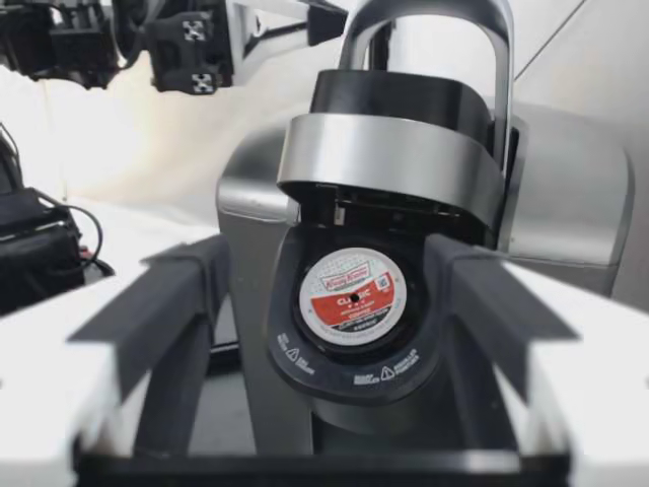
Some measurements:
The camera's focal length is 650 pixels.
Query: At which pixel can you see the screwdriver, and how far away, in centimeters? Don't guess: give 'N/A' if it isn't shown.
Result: N/A
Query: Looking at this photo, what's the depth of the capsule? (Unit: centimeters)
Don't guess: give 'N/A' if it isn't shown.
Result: 30.3 centimeters
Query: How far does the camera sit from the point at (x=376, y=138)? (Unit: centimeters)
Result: 27.7 centimeters
